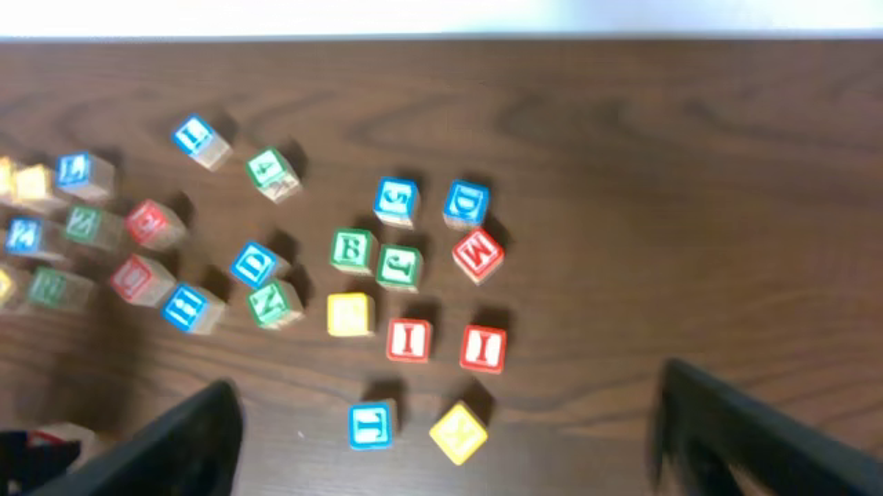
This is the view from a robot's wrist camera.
**Question:** Is the blue-bordered wooden cube at (x=396, y=201)'s width bigger than 1.4 cm?
**Answer:** yes

**Question:** Jaw opening for the blue block at (x=369, y=414)?
**Answer:** around 3 cm

**Question:** Give the 3D distance separating the yellow block at (x=348, y=303) and the blue-bordered wooden cube at (x=396, y=201).
**Answer:** around 9 cm

**Question:** The yellow block at (x=348, y=303) less wide than 7 cm?
**Answer:** yes

